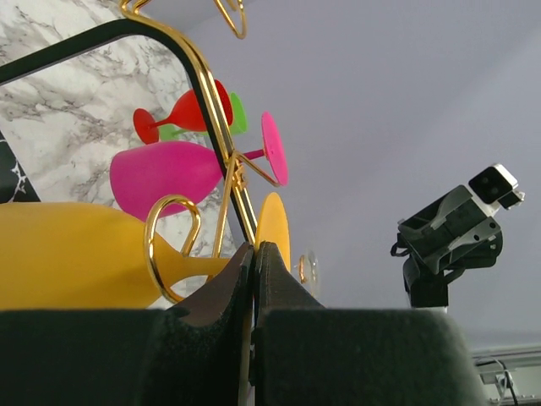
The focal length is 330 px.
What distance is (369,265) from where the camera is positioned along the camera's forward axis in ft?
2.924

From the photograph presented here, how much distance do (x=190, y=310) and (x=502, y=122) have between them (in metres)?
0.890

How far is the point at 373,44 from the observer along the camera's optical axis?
78.4 centimetres

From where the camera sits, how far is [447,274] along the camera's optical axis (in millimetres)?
510

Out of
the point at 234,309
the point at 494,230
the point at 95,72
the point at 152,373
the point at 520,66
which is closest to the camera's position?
the point at 152,373

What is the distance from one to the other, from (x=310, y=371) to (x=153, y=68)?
2.626 ft

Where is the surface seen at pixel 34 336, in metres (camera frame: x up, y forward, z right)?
(-0.012, 0.032, -0.023)

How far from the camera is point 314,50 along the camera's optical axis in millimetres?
819

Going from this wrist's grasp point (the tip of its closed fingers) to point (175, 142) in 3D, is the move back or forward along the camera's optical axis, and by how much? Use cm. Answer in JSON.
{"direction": "forward", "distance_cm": 19.8}

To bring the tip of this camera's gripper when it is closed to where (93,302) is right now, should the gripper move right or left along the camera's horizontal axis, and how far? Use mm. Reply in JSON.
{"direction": "left", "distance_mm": 80}

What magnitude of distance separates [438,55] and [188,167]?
69.8 centimetres

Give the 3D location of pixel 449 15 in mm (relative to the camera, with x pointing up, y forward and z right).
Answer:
(429, 733, 393)

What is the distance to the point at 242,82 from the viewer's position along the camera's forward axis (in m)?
0.877

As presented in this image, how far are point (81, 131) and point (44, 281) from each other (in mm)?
396

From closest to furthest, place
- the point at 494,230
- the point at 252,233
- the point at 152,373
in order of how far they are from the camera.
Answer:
the point at 152,373 → the point at 252,233 → the point at 494,230

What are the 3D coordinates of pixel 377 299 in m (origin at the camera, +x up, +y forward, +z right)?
(-0.253, 0.906, 0.285)

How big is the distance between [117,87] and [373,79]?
0.569m

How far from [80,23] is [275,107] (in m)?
0.467

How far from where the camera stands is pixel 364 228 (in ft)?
2.869

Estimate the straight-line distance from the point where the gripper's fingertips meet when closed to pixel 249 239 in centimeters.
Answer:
11.1

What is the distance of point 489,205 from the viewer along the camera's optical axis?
426 millimetres

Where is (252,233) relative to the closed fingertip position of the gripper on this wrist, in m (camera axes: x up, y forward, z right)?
(-0.001, 0.109, -0.009)

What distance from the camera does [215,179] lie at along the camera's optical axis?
33.9 centimetres

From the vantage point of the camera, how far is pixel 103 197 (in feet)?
1.621

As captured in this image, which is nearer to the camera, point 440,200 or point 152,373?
point 152,373

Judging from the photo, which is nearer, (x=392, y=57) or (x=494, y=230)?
(x=494, y=230)

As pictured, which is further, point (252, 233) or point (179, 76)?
point (179, 76)
